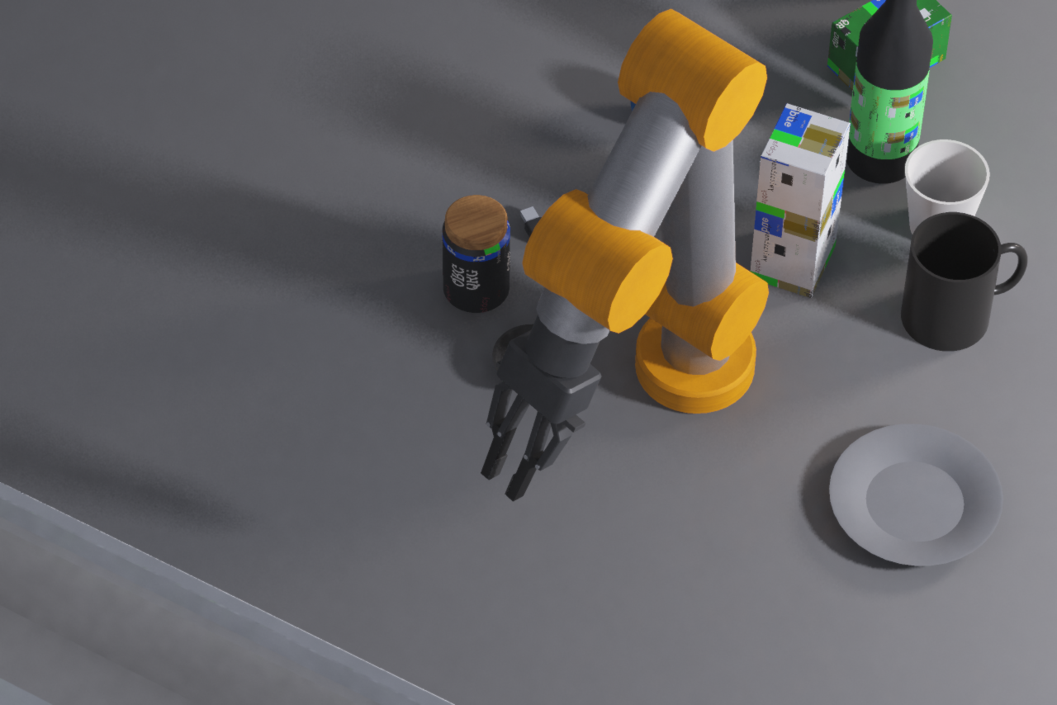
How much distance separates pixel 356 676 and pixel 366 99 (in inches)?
57.49

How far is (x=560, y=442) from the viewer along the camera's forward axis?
3.516 m

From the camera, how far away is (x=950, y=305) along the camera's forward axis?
3.793m

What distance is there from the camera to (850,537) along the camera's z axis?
3692mm

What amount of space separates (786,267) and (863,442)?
8.62 inches

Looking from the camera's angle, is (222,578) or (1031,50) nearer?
(222,578)

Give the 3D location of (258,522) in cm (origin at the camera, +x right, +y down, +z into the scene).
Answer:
(-26.7, 16.9, 371.7)

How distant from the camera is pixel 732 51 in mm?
3408

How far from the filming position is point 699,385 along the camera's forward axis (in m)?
3.781

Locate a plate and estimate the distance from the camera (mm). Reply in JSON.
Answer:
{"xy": [916, 494], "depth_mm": 3740}

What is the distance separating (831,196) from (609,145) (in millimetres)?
307

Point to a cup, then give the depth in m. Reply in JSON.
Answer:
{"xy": [944, 180], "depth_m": 3.943}

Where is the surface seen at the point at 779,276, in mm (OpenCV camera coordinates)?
(259, -79, 3886)

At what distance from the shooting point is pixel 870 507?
146.87 inches

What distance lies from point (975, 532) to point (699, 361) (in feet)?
1.067

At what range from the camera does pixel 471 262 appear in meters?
3.805

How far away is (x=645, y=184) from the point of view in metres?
3.394

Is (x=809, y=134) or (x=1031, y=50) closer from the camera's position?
(x=809, y=134)
